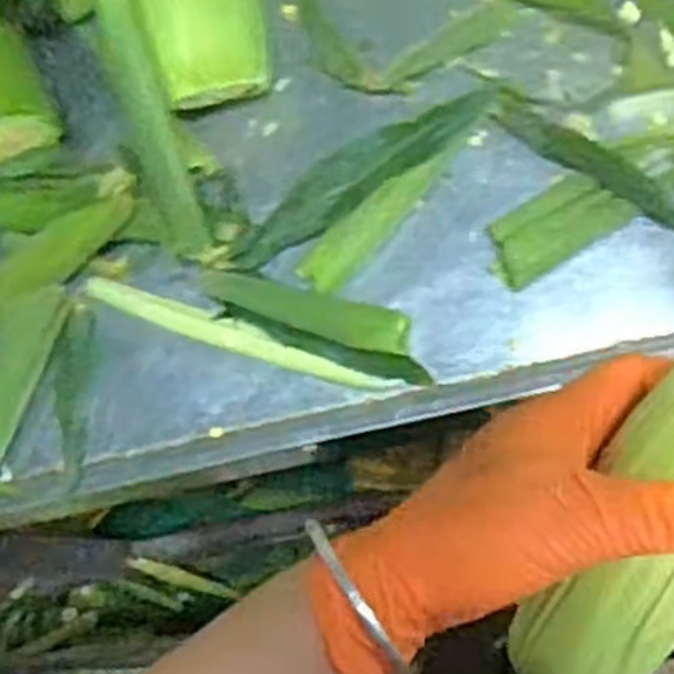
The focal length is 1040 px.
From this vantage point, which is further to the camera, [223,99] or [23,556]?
[23,556]

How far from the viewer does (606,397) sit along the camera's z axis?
0.373m

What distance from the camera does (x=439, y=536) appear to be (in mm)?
353

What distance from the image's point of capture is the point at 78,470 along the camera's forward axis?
62.7 centimetres

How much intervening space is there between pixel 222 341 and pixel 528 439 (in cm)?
29.2

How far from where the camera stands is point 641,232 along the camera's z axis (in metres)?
0.591

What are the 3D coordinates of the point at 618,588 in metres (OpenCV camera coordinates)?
(0.104, 0.093, 0.367)

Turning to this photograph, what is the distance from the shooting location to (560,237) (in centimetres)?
59.6

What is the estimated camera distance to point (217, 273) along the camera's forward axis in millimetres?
618

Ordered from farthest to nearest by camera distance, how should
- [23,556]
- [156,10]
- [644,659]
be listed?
[23,556]
[156,10]
[644,659]

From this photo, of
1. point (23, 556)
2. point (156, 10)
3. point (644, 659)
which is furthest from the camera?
point (23, 556)

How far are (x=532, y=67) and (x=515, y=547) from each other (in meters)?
0.371

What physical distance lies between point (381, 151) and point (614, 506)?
1.106ft

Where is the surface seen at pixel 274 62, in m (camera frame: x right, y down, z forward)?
(-0.035, -0.165, 0.680)

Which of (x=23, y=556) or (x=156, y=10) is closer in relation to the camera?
(x=156, y=10)

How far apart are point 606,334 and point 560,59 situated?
165 millimetres

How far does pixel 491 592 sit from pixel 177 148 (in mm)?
349

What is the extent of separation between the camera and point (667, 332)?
58.6 cm

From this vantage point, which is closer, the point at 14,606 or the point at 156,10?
the point at 156,10

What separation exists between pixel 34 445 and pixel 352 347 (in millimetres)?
205

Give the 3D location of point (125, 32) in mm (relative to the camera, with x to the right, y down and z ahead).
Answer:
(-109, -158, 601)

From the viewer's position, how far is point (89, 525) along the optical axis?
132.2 centimetres

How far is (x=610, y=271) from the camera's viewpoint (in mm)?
593
